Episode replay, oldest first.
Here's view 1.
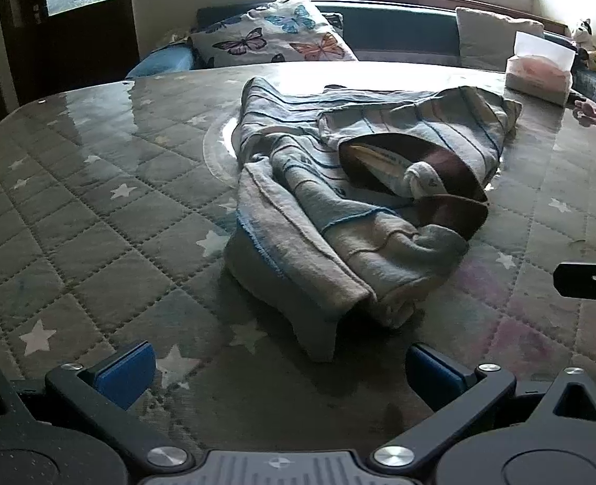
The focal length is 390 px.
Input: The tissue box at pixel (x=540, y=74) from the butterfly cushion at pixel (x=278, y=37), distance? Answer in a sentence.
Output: The Euclidean distance from the tissue box at pixel (x=540, y=74) to the butterfly cushion at pixel (x=278, y=37) measures 48.9 inches.
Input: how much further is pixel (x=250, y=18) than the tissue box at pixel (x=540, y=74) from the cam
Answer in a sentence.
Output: Relative to the camera, pixel (x=250, y=18) is deeper than the tissue box at pixel (x=540, y=74) by 39.0 inches.
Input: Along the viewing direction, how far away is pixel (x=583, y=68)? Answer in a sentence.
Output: Seen from the camera, pixel (x=583, y=68) lies at a depth of 69.7 inches.
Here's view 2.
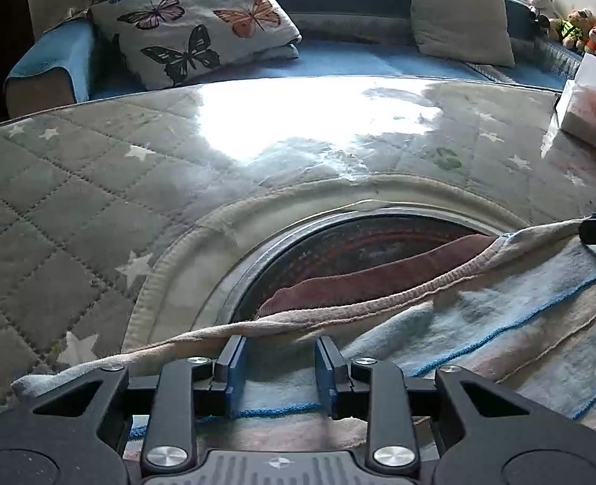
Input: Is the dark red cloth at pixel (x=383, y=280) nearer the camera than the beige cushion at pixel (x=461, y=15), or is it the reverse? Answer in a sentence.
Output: In the depth comparison of the dark red cloth at pixel (x=383, y=280) and the beige cushion at pixel (x=461, y=15), the closer one is the dark red cloth.
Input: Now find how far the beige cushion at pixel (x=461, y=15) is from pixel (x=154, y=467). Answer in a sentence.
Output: A string stretched from pixel (x=154, y=467) to the beige cushion at pixel (x=461, y=15) would measure 80.3 inches.
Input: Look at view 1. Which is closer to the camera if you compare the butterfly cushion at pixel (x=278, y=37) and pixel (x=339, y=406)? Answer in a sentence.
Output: The butterfly cushion at pixel (x=278, y=37) and pixel (x=339, y=406) differ in depth, and the closer of them is pixel (x=339, y=406).
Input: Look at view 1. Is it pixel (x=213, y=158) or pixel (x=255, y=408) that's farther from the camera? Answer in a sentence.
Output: For pixel (x=213, y=158) versus pixel (x=255, y=408), the deeper object is pixel (x=213, y=158).
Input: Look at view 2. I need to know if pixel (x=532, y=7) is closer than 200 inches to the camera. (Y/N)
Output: Y
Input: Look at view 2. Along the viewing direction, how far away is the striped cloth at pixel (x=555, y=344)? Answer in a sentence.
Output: The distance between the lens and the striped cloth at pixel (x=555, y=344) is 7.4 inches.
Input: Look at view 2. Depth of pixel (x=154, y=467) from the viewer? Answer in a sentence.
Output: The range from the camera to pixel (x=154, y=467) is 2.2 inches.
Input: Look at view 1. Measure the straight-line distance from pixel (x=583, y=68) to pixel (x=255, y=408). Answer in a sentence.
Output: The distance separating pixel (x=583, y=68) and pixel (x=255, y=408) is roughly 106.0 inches.
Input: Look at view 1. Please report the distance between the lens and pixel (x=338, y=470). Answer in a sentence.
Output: Seen from the camera, pixel (x=338, y=470) lies at a depth of 2.3 inches.
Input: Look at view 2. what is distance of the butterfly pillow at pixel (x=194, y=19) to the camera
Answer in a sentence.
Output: Relative to the camera, the butterfly pillow at pixel (x=194, y=19) sits at a depth of 43.8 inches.
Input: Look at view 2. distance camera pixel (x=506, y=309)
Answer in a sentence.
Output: The picture puts pixel (x=506, y=309) at a depth of 8.0 inches.
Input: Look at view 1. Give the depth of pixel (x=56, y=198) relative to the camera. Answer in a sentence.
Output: From where the picture was taken, pixel (x=56, y=198) is about 12.2 inches away.
